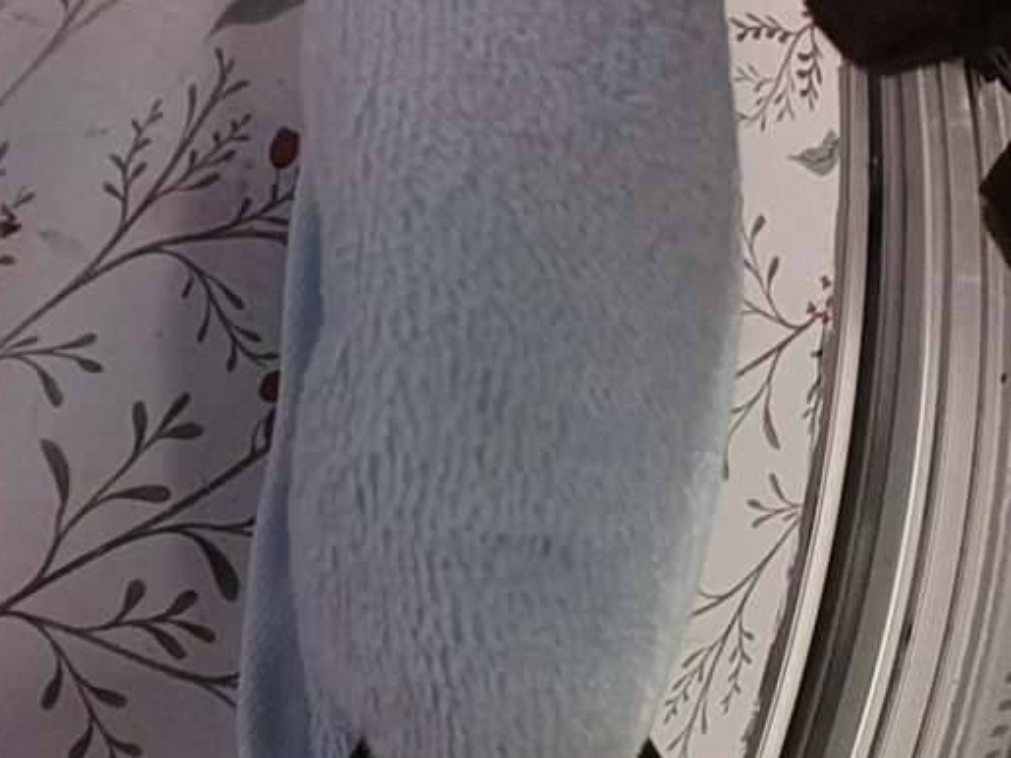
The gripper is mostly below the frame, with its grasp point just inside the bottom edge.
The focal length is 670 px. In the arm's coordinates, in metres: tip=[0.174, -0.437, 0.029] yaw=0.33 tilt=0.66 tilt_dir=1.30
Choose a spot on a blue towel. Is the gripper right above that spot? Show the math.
Blue towel: pixel (511, 324)
Spot straight below the gripper: (504, 734)
Error right in the picture ≈ -0.014 m
Error up in the picture ≈ 0.055 m
Picture right, in the arm's axes = (cos(yaw), sin(yaw)) = (cos(0.33), sin(0.33)) = (0.946, 0.324)
Picture up, in the arm's axes = (-sin(yaw), cos(yaw)) = (-0.324, 0.946)
Move = error right × picture right + error up × picture up = -0.014 × (0.946, 0.324) + 0.055 × (-0.324, 0.946) = (-0.031, 0.047) m
New position = tip + move = (0.174, -0.437) + (-0.031, 0.047) = (0.143, -0.390) m
Length of the move = √((-0.031)² + 0.047²) = 0.056 m
Lined up (within 0.02 m)? 0.056 ≥ 0.02, so no
